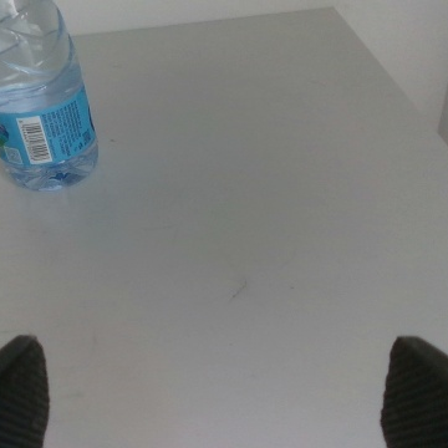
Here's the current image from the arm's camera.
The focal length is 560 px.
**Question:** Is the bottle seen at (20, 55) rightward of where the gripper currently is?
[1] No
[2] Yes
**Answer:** [1] No

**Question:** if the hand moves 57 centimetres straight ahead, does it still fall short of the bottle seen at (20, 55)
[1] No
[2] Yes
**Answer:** [1] No

